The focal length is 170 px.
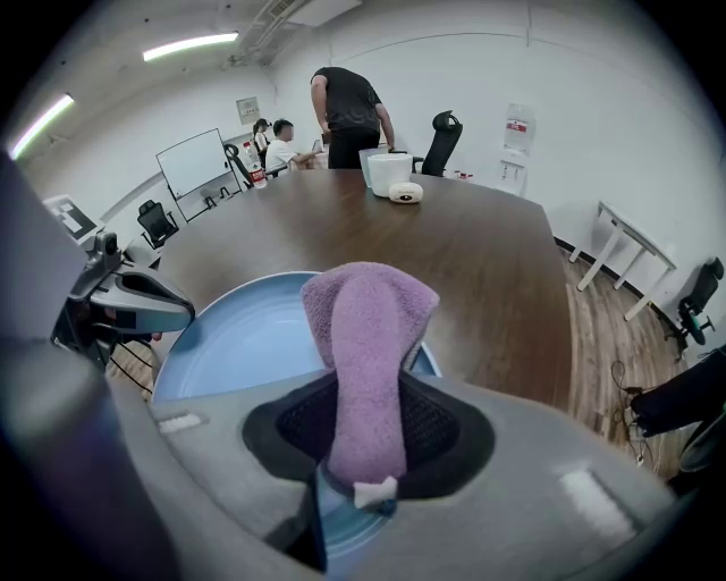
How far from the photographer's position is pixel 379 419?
0.079 meters

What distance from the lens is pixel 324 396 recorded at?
0.244ft

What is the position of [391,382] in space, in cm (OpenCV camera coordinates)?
(1.5, 5.2, 8.4)

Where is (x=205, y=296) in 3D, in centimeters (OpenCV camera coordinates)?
(-24.7, 1.7, 21.2)

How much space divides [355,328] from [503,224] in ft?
1.158

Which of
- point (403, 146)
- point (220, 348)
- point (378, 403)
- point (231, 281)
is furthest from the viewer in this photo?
point (403, 146)

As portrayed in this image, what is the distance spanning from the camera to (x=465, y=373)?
0.118 meters

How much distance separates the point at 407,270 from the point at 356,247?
0.085 m

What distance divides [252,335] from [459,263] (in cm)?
25.5

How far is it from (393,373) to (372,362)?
0.042 feet

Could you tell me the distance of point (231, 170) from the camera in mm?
2540

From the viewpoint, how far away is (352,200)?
0.387 meters

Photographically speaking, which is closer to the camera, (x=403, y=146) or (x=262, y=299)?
(x=262, y=299)

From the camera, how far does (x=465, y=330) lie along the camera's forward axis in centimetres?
14.4

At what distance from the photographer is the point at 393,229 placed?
27.2 centimetres

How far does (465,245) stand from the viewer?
22.9 cm

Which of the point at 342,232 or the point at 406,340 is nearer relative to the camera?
the point at 406,340
